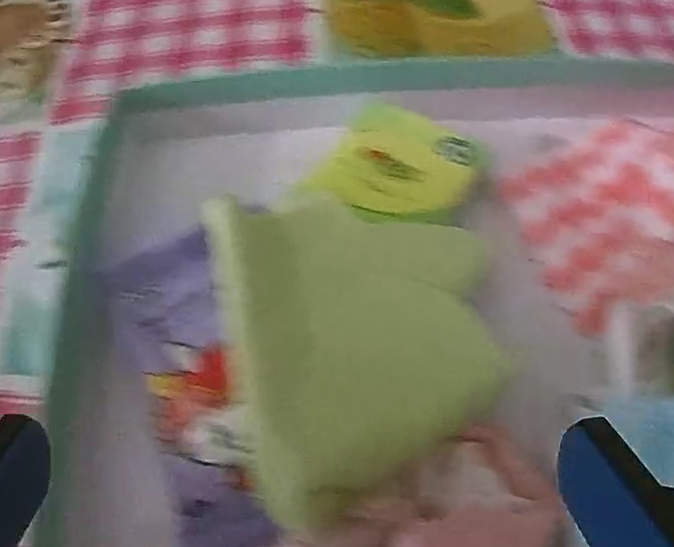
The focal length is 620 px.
- What is the depth value of the spot at pixel [425, 333]? Report lengths in inches. No need to be exact. Format: JSON
- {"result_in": 6}
- What is the depth value of the spot at pixel [230, 256]? Report lengths in inches. No need to be exact. Format: JSON
- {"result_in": 6}
- What is the depth value of the spot at pixel [250, 1]? Report lengths in inches. No need to be exact. Format: JSON
- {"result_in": 11}
- What is the depth value of the spot at pixel [628, 336]? Report lengths in inches. No need to be exact. Format: JSON
- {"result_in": 6}
